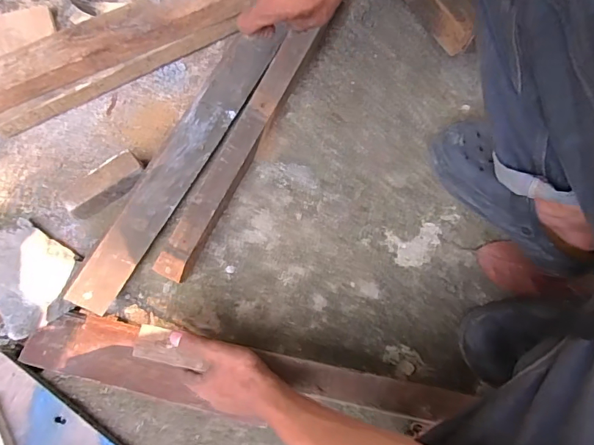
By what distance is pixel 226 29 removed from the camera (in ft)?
2.22

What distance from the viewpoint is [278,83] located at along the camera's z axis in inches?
24.73

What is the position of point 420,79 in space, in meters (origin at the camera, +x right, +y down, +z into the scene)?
(0.197, -0.229, 0.702)

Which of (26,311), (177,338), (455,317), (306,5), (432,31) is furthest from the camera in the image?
(432,31)

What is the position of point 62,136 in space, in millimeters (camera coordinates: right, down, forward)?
(-359, -132, 662)

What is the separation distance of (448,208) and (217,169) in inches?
13.52

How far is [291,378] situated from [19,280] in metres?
0.38

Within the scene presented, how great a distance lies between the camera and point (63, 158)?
654 mm

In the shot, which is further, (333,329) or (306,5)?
(333,329)

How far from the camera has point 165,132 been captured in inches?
26.39

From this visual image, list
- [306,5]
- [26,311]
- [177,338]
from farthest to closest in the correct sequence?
[26,311] > [177,338] > [306,5]

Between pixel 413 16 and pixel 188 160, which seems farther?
pixel 413 16

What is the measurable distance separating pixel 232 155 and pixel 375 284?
274 millimetres

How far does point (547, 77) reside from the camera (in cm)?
40.0

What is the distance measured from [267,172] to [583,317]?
1.422 ft

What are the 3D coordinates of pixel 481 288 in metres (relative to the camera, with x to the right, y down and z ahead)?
(0.266, 0.095, 0.633)

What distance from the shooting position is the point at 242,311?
614mm

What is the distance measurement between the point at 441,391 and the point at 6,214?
2.148ft

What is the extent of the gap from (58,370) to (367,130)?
1.845 feet

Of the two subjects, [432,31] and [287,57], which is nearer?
[287,57]

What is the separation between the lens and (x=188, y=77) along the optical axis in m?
0.69

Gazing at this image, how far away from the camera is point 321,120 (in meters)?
0.68

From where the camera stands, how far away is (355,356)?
0.61m
